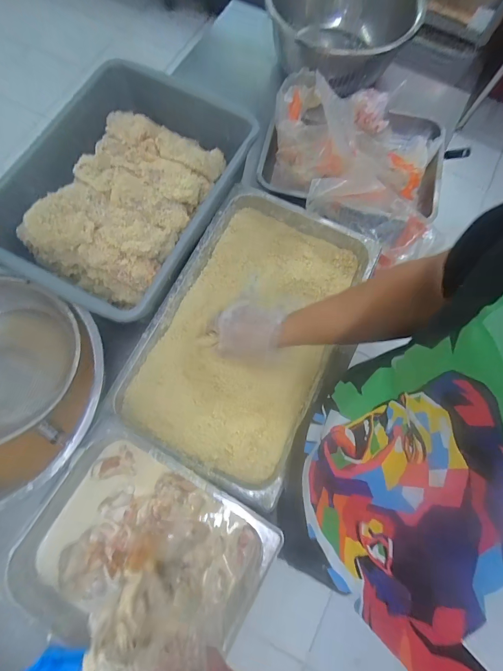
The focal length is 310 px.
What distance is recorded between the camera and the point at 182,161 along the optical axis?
57.0 centimetres

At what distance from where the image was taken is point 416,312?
422mm

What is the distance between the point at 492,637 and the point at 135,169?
681 millimetres

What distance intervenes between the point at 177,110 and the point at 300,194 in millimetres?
307

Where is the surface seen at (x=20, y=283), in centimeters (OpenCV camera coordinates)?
(-37.5, -8.3, 50.1)

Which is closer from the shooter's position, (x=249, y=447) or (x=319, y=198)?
(x=249, y=447)

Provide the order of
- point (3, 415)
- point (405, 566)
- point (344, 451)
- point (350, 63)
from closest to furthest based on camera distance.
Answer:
1. point (405, 566)
2. point (344, 451)
3. point (3, 415)
4. point (350, 63)

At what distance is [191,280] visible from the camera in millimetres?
599

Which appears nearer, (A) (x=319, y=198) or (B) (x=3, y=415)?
(B) (x=3, y=415)

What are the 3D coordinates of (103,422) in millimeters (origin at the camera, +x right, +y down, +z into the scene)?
(-223, 130, 466)

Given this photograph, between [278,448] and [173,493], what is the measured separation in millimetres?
183

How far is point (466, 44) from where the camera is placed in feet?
5.23

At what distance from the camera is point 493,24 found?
61.34 inches

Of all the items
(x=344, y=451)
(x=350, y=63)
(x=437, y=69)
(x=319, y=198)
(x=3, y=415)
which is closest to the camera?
(x=344, y=451)

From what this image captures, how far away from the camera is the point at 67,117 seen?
0.70m

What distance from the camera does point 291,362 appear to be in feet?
1.87

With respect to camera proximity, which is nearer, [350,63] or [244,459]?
[244,459]

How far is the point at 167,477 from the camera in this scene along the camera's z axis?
0.50 m

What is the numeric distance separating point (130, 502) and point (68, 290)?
0.34 meters

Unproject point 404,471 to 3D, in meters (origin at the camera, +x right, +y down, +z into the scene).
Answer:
(0.115, 0.102, 0.232)

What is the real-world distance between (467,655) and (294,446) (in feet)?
1.13

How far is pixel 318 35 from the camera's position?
858 millimetres

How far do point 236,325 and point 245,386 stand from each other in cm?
12.7
